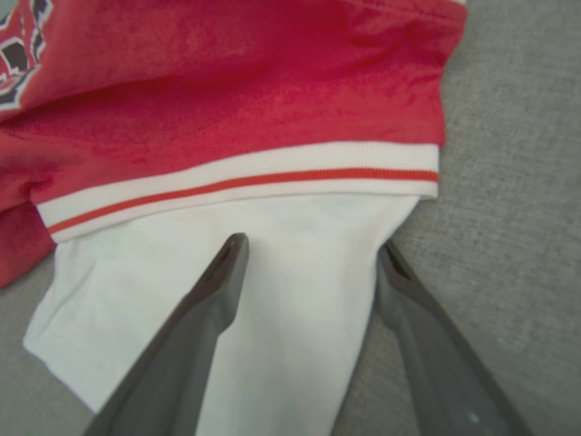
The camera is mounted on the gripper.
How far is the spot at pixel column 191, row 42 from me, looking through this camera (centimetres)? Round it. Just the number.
10
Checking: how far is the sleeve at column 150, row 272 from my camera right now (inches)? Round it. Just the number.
5
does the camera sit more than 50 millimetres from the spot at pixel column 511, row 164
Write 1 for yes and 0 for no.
1
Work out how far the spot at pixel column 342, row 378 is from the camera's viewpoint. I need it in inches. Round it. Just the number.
3
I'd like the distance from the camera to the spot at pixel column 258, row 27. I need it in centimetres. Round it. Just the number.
10
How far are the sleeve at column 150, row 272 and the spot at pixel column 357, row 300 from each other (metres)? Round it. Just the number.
0.08
